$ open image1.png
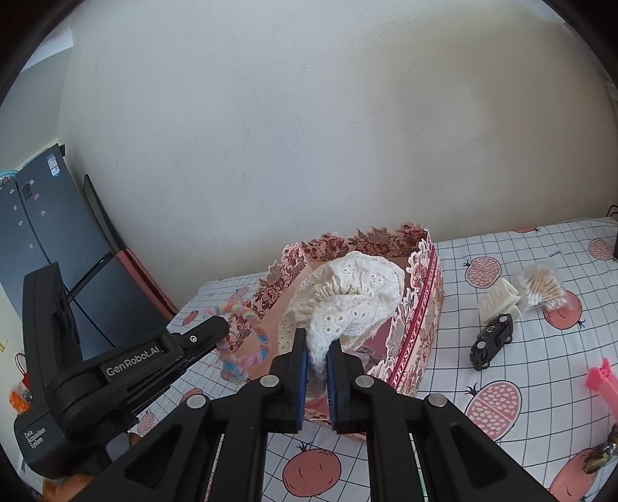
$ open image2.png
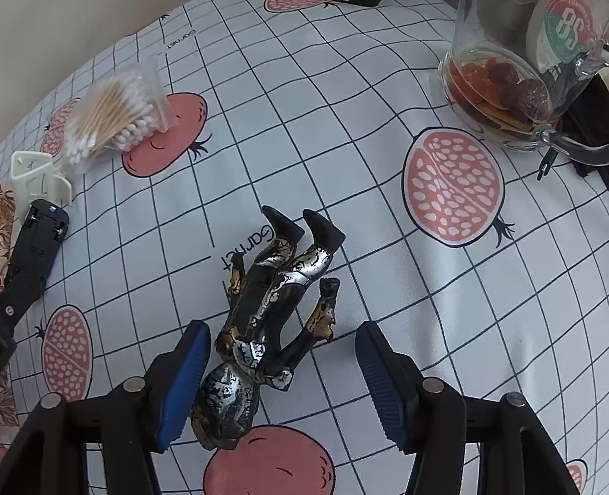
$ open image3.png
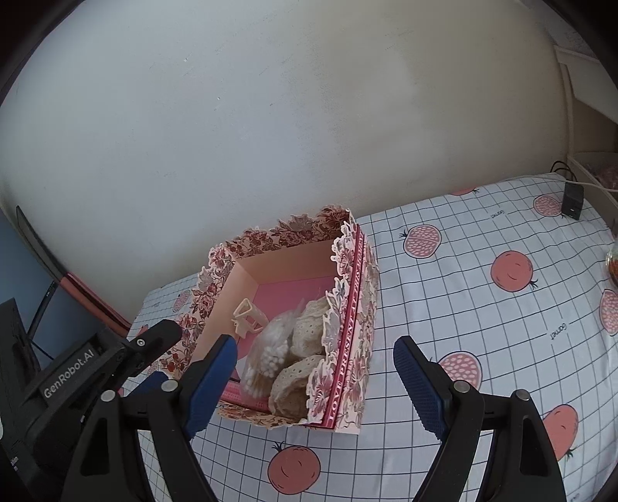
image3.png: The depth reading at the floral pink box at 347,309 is 207 mm.
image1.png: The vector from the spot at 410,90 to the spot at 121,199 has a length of 978 mm.
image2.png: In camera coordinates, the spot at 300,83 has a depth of 168 mm.
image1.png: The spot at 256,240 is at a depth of 557 mm.
